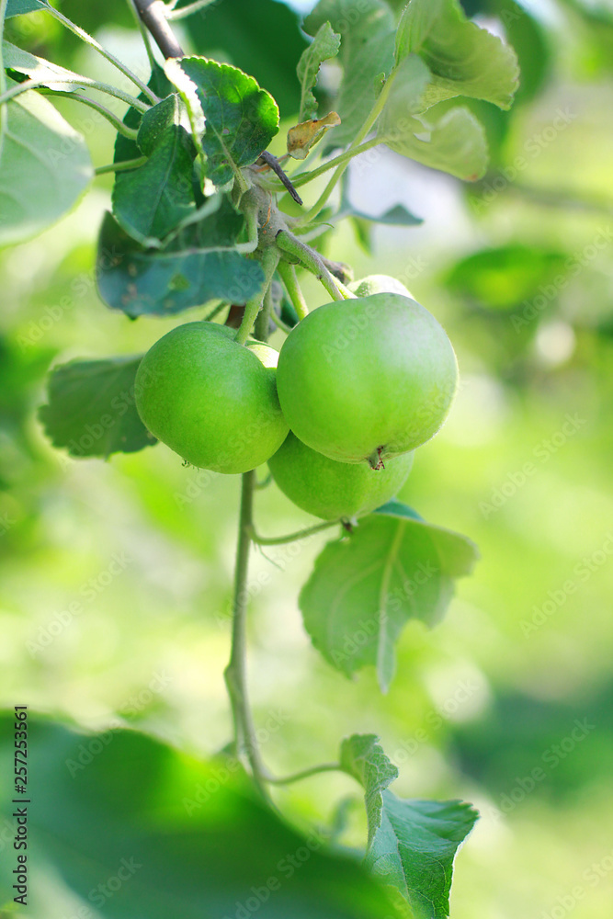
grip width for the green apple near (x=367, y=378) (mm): 42
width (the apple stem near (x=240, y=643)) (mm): 4
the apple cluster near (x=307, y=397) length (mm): 76
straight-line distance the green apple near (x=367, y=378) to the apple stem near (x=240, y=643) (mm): 118
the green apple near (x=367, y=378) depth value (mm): 252
